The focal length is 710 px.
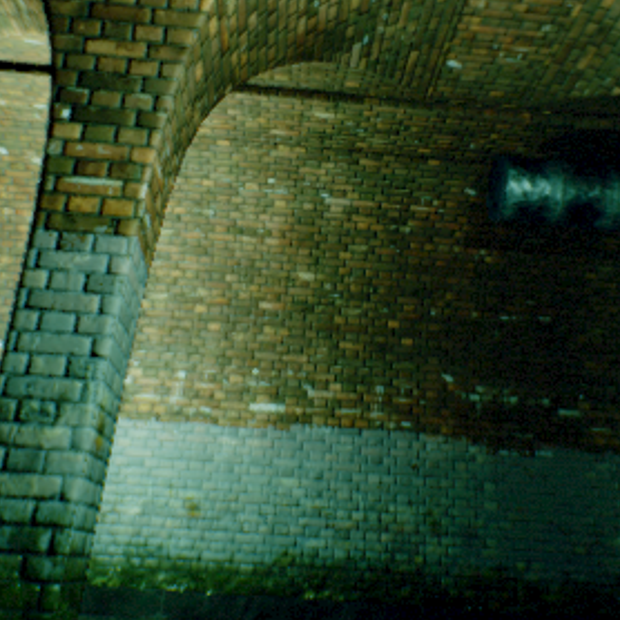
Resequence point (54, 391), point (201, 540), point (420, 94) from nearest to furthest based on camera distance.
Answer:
point (54, 391) < point (420, 94) < point (201, 540)

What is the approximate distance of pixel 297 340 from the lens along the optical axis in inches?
324

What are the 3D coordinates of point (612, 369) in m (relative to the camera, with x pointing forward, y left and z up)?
(8.33, -3.49, -0.62)

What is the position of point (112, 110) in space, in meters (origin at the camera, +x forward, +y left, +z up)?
(3.39, 0.96, 0.99)

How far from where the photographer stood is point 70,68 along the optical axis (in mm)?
3413

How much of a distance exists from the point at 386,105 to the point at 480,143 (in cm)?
109

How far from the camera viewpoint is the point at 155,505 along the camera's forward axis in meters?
7.76

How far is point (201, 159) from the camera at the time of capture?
24.2 feet

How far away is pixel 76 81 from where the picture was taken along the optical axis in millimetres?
3408

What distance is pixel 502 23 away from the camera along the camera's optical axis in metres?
5.25

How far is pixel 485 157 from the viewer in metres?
6.96

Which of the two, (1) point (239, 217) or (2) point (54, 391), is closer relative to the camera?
(2) point (54, 391)

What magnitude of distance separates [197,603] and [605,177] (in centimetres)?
555

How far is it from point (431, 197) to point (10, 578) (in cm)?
581

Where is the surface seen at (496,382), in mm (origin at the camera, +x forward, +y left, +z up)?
(8257, -2125, -758)

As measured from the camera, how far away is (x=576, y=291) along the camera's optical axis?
820 cm

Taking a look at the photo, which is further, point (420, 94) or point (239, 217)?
point (239, 217)

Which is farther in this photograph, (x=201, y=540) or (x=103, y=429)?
(x=201, y=540)

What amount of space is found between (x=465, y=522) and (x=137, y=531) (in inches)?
132

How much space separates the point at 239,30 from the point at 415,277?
4.68 meters

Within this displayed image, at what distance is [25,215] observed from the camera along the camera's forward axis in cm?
788

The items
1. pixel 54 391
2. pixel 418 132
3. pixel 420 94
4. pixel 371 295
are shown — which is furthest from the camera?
pixel 371 295

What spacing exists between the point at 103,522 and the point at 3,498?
5.04 metres
